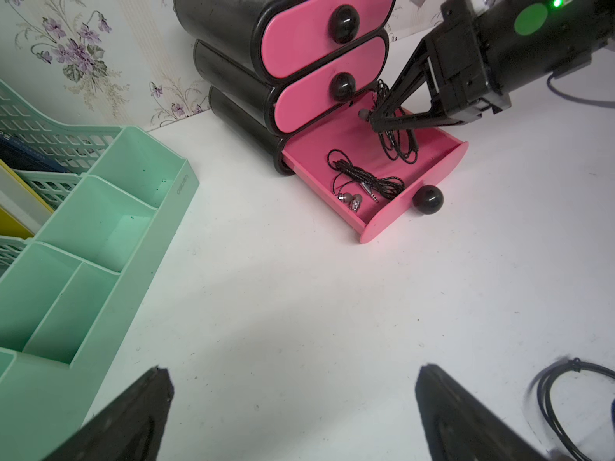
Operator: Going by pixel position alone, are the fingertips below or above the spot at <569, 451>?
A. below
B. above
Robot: B.
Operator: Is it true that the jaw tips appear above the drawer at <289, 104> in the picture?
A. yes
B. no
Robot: B.
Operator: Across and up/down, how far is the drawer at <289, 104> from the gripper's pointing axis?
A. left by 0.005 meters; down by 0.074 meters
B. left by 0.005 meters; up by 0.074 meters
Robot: B.
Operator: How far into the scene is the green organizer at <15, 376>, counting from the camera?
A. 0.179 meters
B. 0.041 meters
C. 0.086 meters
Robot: A.
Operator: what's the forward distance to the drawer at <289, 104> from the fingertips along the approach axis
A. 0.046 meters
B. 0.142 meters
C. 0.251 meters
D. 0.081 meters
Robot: C.
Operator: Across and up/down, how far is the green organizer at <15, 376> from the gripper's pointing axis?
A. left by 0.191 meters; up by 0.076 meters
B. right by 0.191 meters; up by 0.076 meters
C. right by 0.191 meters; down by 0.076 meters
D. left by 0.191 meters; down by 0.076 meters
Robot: D.
